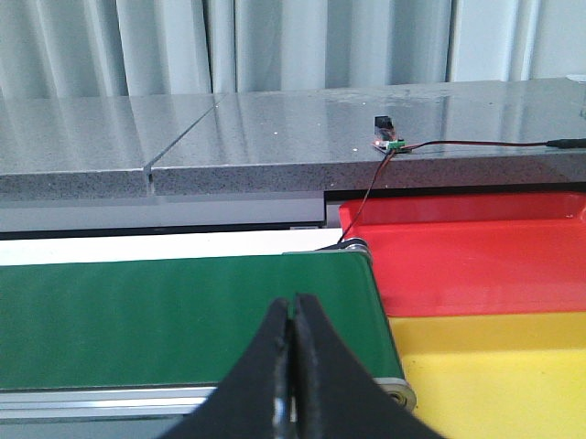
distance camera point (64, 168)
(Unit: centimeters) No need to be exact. 59 cm
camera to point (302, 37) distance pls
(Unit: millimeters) 1148 mm
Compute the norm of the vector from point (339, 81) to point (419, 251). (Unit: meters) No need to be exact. 0.77 m
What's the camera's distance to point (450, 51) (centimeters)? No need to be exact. 113 cm
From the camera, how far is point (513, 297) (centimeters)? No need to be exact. 44 cm
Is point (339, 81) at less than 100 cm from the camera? no
